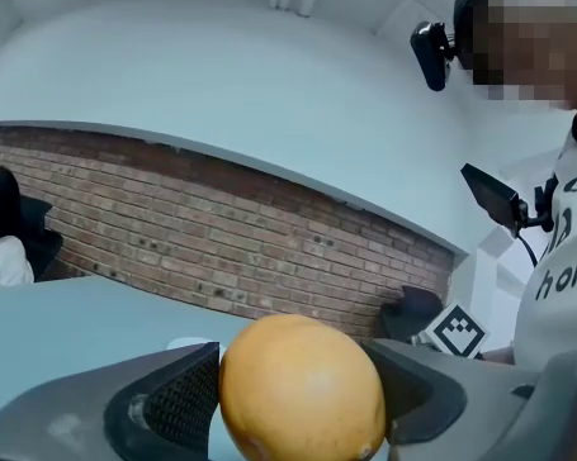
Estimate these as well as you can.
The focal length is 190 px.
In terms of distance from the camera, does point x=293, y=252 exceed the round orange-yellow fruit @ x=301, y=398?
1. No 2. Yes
2.
